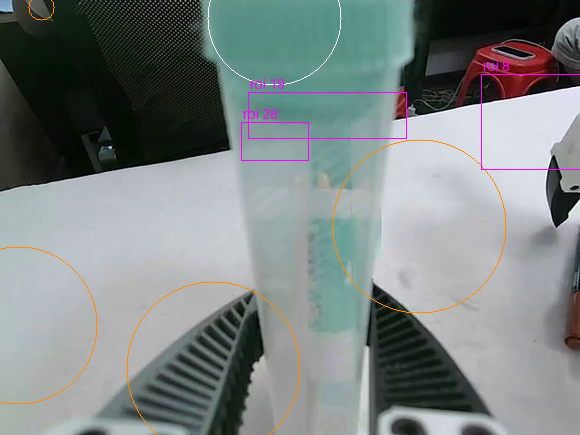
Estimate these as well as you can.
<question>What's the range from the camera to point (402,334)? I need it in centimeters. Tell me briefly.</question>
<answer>The camera sees point (402,334) at a depth of 14.4 centimeters.</answer>
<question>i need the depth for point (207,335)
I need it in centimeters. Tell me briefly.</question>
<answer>The range from the camera to point (207,335) is 14.7 centimeters.</answer>
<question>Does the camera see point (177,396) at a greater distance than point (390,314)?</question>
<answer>No</answer>
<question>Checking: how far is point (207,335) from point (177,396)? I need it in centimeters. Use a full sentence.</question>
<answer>Taking depth into account, point (207,335) and point (177,396) are 2.9 centimeters apart.</answer>
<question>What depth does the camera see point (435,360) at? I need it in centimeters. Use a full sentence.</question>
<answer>From the look of it, point (435,360) is 12.9 centimeters from the camera.</answer>
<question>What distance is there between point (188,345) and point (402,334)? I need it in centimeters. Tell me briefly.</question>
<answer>The distance separating point (188,345) and point (402,334) is roughly 7.4 centimeters.</answer>
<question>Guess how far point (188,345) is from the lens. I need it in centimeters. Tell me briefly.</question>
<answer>The photo places point (188,345) at a depth of 14.0 centimeters.</answer>
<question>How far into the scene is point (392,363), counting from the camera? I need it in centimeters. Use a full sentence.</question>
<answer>From where the picture was taken, point (392,363) is about 13.2 centimeters away.</answer>
